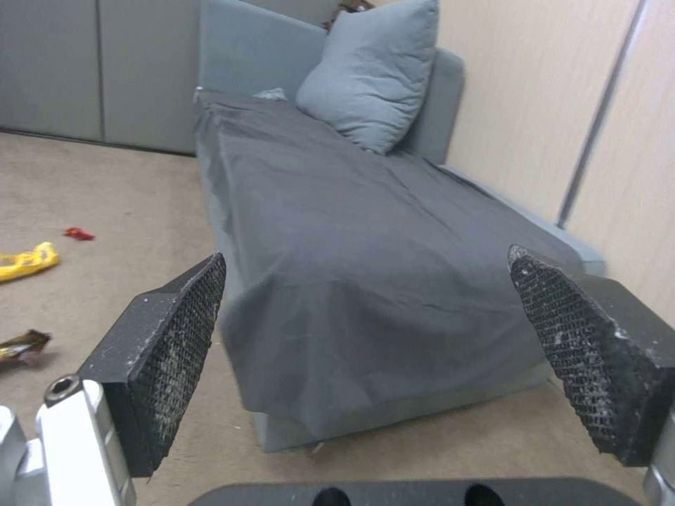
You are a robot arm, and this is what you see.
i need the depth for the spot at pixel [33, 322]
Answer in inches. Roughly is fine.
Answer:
25 inches
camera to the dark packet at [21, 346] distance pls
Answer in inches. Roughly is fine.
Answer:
22 inches
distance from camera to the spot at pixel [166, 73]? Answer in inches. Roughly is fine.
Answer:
59 inches
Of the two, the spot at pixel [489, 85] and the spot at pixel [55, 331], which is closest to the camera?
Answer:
the spot at pixel [55, 331]
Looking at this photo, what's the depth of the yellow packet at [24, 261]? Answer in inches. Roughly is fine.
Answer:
29 inches
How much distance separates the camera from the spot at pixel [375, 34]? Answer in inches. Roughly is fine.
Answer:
46 inches
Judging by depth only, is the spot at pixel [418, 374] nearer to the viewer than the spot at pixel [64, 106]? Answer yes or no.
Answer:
yes
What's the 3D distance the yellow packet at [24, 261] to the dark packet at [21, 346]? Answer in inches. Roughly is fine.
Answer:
10 inches
